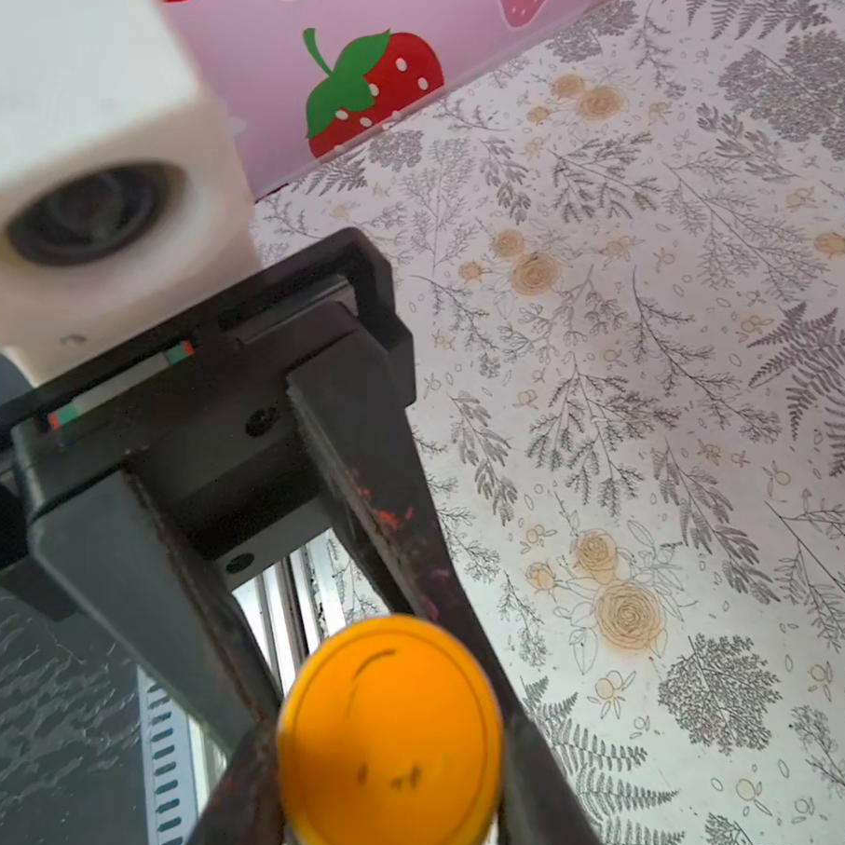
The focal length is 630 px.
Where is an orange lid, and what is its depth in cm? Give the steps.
Pixel: (388, 717)
Opposite edges: (279, 756), (500, 756)
Size in pixels = 500 - 279 = 221 px
Real size ~ 3.1 cm
Depth = focal length * real size / size in pixels = 630 * 3.1 / 221 = 8.8 cm
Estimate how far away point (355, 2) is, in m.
0.620
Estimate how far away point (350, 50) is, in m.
0.655
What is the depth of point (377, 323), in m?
0.141
